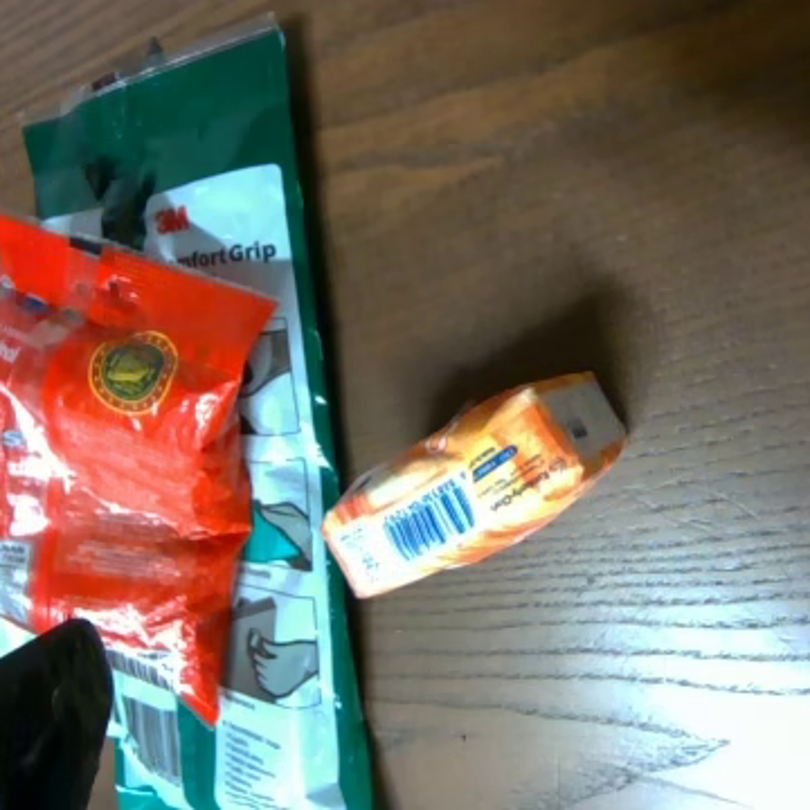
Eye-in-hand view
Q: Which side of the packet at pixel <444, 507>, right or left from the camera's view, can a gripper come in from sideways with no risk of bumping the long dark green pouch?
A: right
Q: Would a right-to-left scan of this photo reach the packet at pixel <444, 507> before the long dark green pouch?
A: yes
